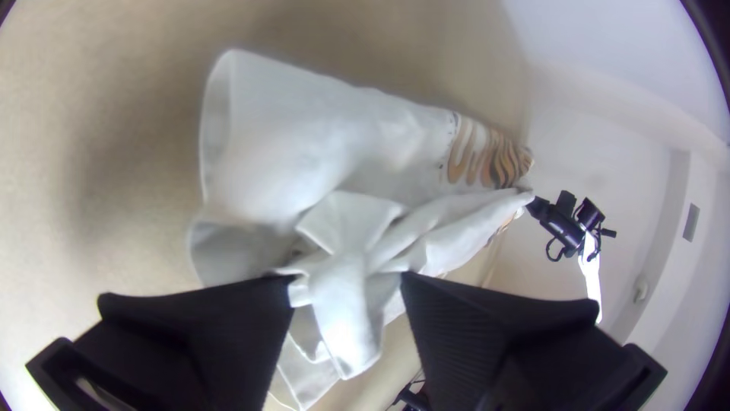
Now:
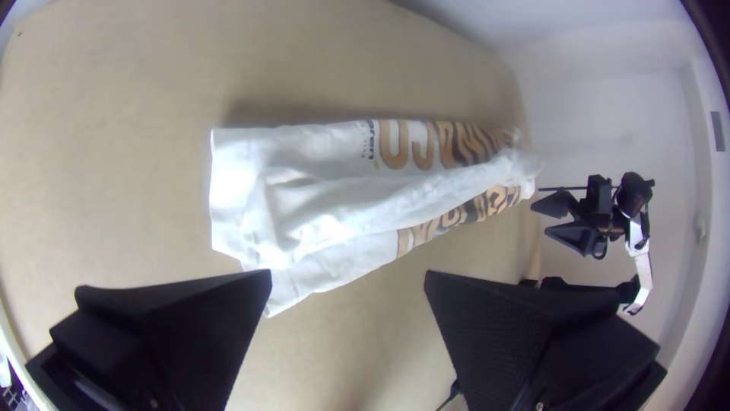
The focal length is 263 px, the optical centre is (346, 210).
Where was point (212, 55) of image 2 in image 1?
out of view
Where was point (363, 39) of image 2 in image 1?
out of view
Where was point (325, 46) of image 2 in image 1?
out of view
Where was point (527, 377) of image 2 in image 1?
on the gripper
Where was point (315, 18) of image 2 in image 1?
out of view
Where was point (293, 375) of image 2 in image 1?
out of view
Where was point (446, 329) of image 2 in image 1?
on the gripper
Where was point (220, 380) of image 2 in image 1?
on the gripper
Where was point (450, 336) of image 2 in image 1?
on the gripper
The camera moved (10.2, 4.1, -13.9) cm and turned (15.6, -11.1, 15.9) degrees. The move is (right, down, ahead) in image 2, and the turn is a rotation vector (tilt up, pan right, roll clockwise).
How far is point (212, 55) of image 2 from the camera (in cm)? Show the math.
In image 1: out of view, so can't triangulate
Estimated depth ≈ 18.9 cm
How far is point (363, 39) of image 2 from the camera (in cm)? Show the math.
In image 1: out of view, so can't triangulate
Estimated depth ≈ 28.8 cm
